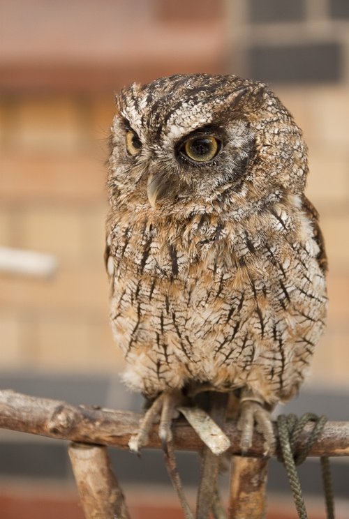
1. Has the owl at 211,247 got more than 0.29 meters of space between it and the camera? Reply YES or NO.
YES
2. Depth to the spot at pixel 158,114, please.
0.580 meters
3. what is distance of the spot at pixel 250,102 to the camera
0.592 meters
